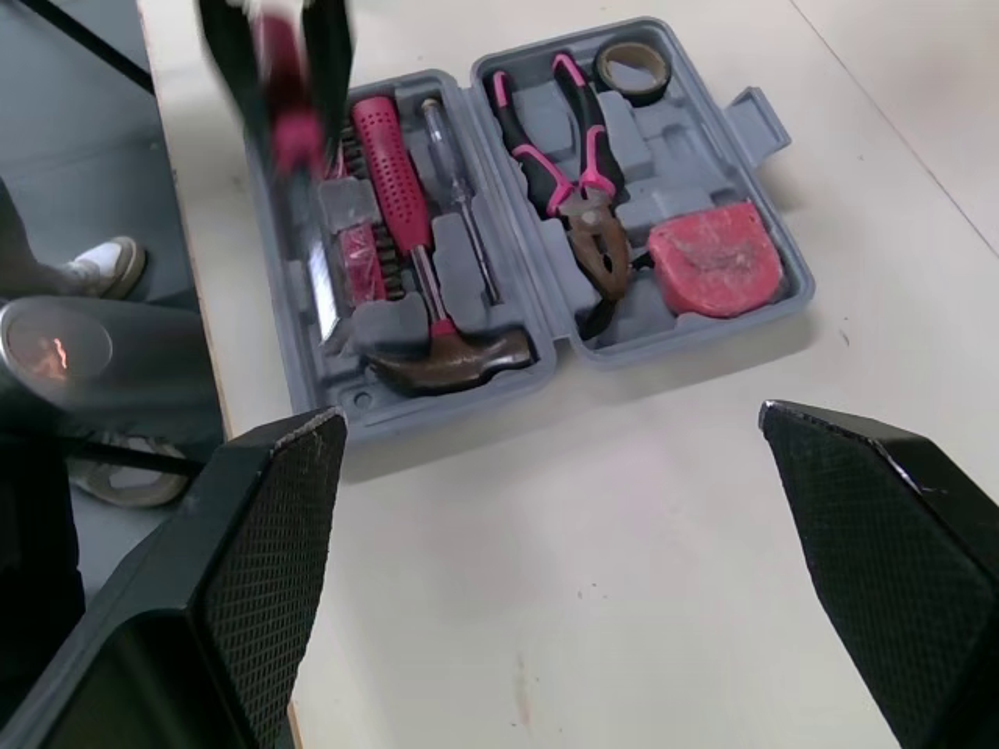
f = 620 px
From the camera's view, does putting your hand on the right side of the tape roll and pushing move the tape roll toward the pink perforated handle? yes
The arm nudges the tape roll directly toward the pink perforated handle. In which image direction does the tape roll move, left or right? left
